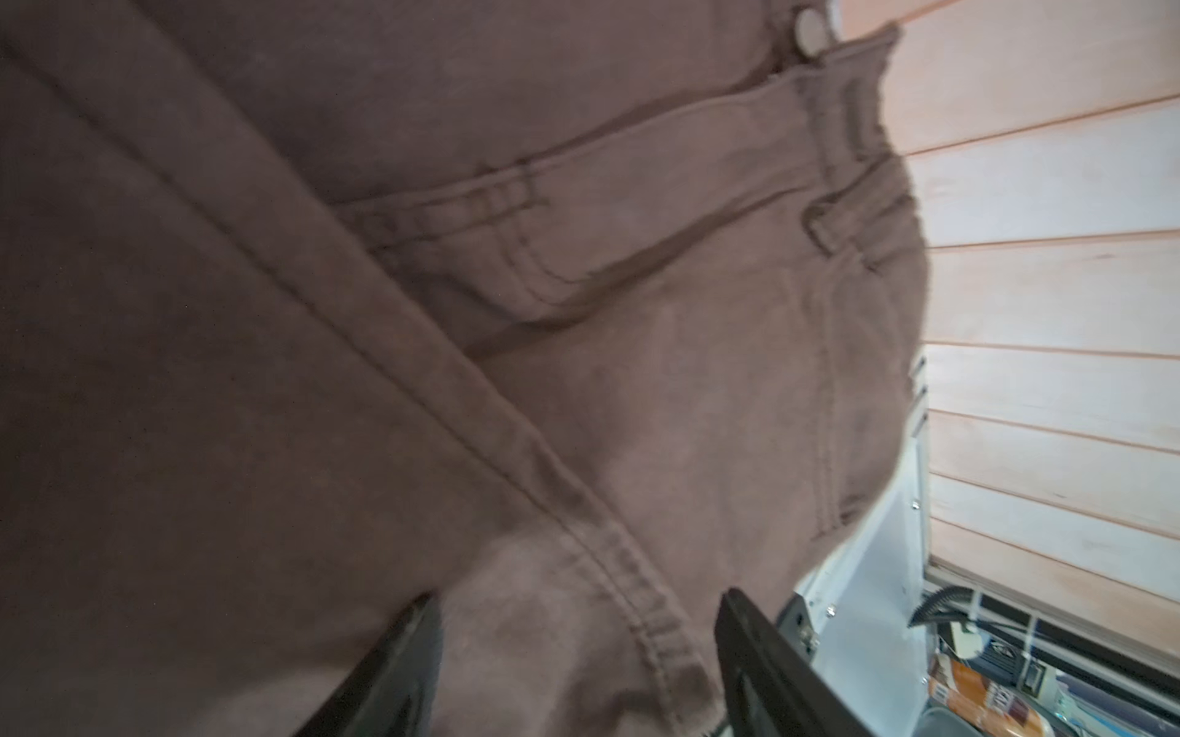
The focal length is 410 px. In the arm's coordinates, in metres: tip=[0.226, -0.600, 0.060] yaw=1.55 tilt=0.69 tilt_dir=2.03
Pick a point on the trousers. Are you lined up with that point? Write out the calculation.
Trousers: at (320, 320)
Going straight down, the gripper lands at: (538, 584)
Gap right in the picture ≈ -0.042 m
Gap up in the picture ≈ 0.063 m
Picture right, in the arm's axes = (cos(yaw), sin(yaw)) = (cos(1.55), sin(1.55)) = (0.021, 1.000)
Picture up, in the arm's axes = (-sin(yaw), cos(yaw)) = (-1.000, 0.021)
Move = gap right × picture right + gap up × picture up = -0.042 × (0.021, 1.000) + 0.063 × (-1.000, 0.021) = (-0.064, -0.041) m
Goal = tip + move = (0.226, -0.600) + (-0.064, -0.041) = (0.162, -0.641) m
Length of the move = √((-0.064)² + (-0.041)²) = 0.076 m
Lined up (within 0.02 m)? 0.076 ≥ 0.02, so no
